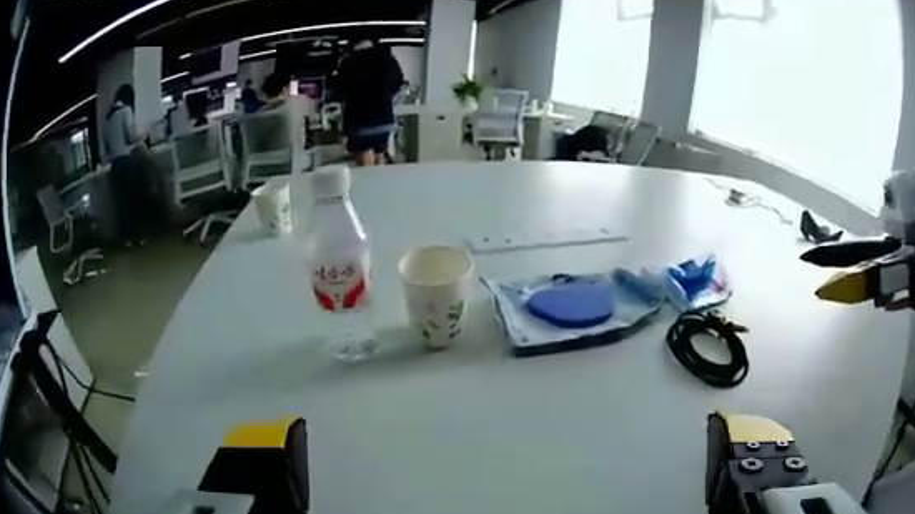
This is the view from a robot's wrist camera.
What width must the gripper clear to close on the paper cup located at (438, 271)?
[A] 39 mm
[B] 19 mm
[C] 27 mm
[D] 56 mm
=> [D]
